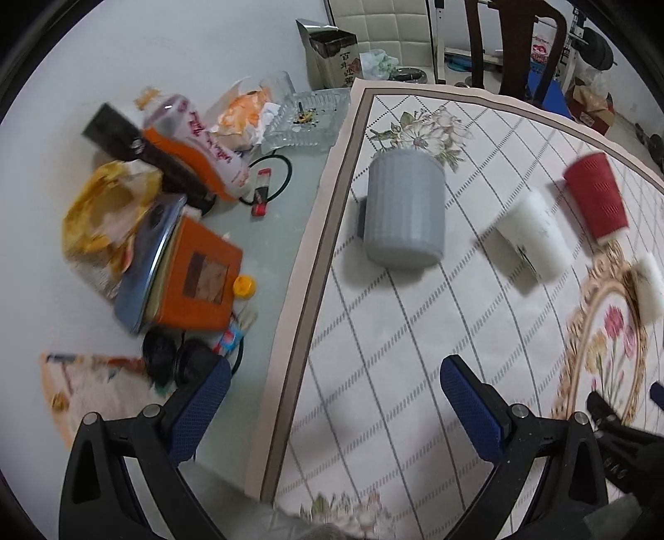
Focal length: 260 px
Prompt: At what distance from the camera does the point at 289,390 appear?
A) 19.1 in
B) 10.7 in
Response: B

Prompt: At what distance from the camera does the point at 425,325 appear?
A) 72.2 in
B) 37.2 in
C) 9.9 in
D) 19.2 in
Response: C

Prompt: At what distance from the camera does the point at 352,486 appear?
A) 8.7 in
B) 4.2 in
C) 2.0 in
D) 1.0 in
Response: A

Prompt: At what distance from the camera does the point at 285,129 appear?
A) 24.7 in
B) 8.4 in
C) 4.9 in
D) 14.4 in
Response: D

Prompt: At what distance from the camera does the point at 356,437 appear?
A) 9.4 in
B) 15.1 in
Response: A

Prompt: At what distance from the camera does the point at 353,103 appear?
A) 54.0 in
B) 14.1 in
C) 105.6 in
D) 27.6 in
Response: B

